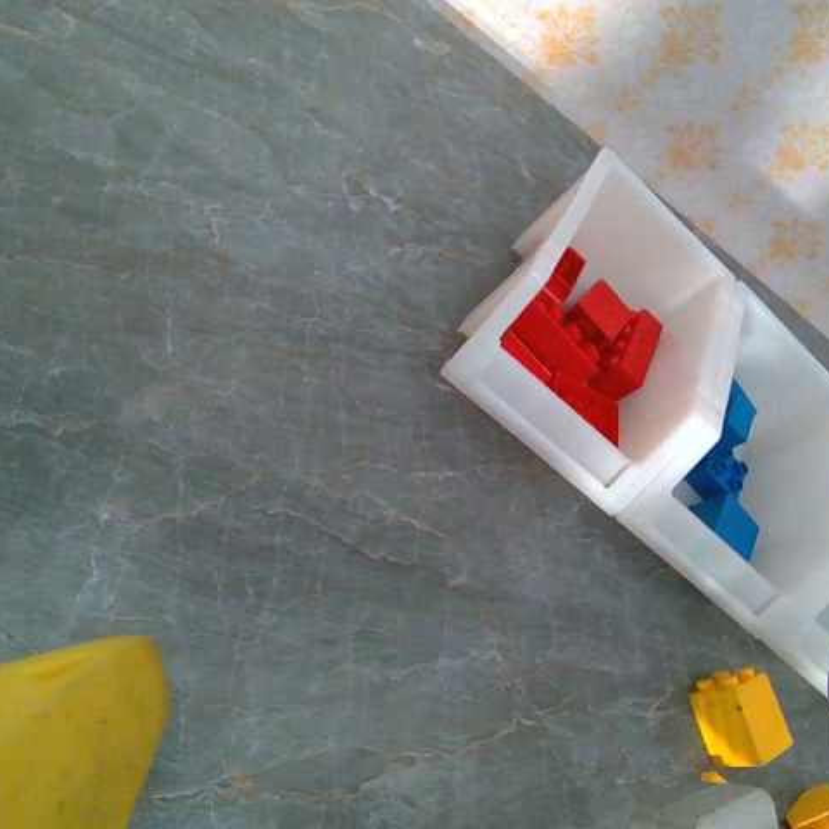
| breadth of the red lego located at [600, 311] | 0.032 m |
| grip width for the yellow toy brick located at [741, 721] | 0.042 m |
| nearest pick (the yellow toy brick located at [741, 721], the red lego located at [600, 311]) | the yellow toy brick |
